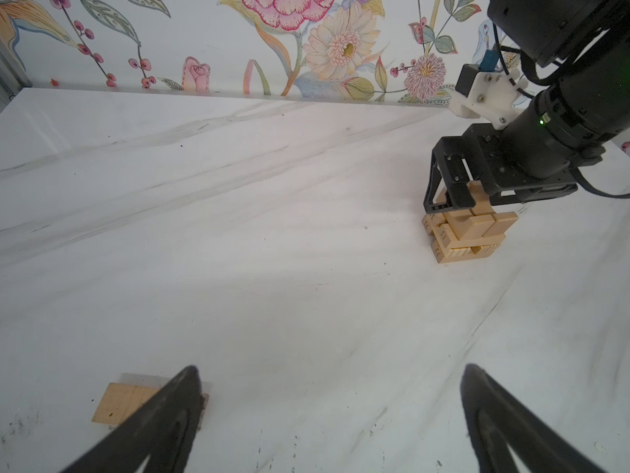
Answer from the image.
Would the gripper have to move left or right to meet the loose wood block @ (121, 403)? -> Should be left.
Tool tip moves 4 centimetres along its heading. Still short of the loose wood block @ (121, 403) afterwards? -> Yes.
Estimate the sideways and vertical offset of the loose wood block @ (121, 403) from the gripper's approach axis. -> It's 16.0 centimetres to the left and 11.5 centimetres down in the gripper's frame.
